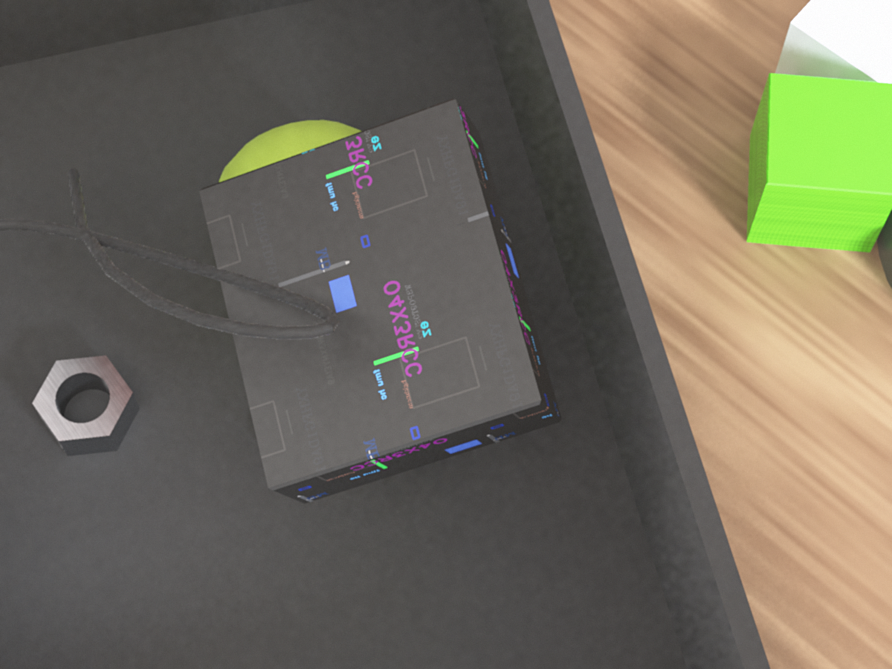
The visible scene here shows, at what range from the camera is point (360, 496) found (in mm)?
530

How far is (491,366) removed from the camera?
0.45m

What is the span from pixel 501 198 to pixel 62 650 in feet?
0.64

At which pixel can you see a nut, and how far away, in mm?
(76,382), 536 mm

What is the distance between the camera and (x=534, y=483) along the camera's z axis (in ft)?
1.74

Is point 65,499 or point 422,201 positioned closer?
point 422,201

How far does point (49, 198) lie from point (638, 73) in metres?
0.20

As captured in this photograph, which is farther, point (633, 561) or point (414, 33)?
point (414, 33)

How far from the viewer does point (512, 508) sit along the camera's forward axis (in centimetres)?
52.8

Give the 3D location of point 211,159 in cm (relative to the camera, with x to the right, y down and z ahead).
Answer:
(-7.6, -5.7, 57.5)

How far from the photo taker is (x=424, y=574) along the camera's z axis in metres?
0.52

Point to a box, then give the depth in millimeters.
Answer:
(395, 298), 459 millimeters

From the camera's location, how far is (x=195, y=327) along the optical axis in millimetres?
552

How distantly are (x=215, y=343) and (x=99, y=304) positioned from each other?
0.04m

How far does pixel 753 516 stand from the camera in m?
0.53

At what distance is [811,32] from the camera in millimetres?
562

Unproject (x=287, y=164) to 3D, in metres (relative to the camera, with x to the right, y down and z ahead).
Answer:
(-0.042, -0.045, 0.476)

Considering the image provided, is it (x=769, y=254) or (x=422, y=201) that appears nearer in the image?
(x=422, y=201)

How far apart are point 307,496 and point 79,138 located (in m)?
0.17
